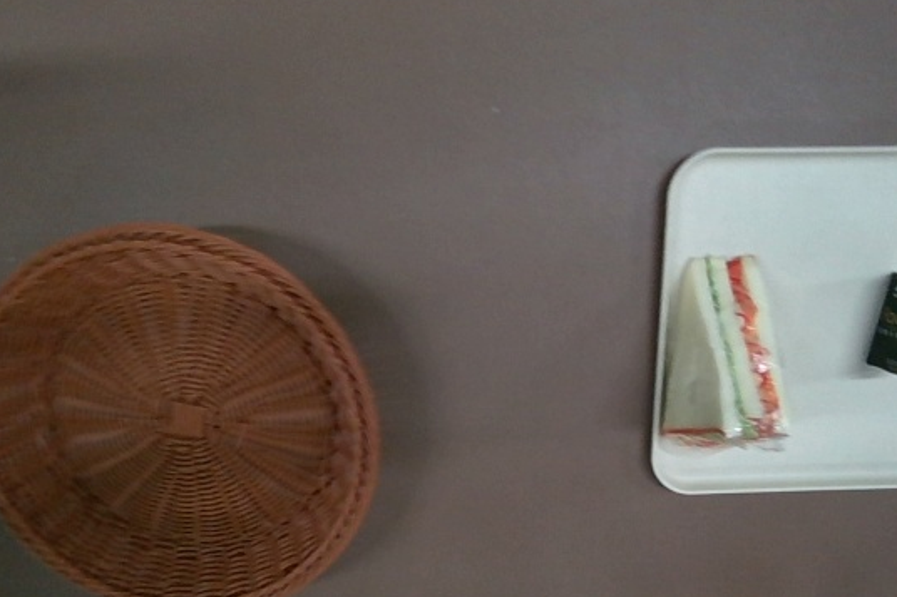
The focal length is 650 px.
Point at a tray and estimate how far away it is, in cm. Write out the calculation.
Position in the image: (840, 206)
Edges: (825, 149), (825, 489)
Apparent size = 489 − 149 = 340 px
True size ≈ 27.0 cm
Depth = focal length × true size ÷ apparent size = 650 × 27.0 ÷ 340 = 51.6 cm
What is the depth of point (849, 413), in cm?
52.4
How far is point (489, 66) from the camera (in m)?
0.450
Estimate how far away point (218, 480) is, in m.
0.512
